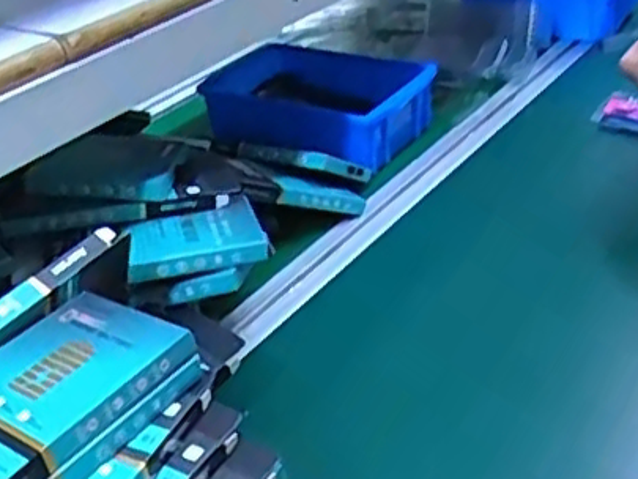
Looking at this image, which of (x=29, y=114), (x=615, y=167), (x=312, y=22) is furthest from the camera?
(x=29, y=114)

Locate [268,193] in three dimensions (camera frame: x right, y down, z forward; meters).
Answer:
(-0.037, -0.034, 0.653)

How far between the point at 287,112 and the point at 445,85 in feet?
0.546

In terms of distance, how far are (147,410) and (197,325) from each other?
0.136 metres

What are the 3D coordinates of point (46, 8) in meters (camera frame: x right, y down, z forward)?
(-0.172, -0.145, 0.557)

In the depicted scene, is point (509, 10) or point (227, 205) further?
point (509, 10)

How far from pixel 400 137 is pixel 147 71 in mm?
573

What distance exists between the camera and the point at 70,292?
45.3 cm

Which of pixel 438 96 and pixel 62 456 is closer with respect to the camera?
pixel 62 456

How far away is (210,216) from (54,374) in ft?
0.629

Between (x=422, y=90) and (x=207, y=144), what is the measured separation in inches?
8.21

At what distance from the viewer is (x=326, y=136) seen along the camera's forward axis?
2.563ft

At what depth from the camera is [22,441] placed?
0.358m

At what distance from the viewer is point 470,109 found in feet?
2.866

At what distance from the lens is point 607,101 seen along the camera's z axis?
0.785 m

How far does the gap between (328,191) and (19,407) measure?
35.8 cm

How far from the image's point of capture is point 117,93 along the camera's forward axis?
128.1cm

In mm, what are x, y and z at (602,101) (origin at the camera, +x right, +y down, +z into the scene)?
(255, -124, 787)

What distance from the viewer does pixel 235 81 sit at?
0.861 meters

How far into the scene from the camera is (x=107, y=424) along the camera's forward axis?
1.244ft

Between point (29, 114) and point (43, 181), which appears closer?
point (43, 181)

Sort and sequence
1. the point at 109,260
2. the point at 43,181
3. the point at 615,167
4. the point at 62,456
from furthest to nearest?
1. the point at 615,167
2. the point at 43,181
3. the point at 109,260
4. the point at 62,456

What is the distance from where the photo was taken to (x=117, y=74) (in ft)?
4.182
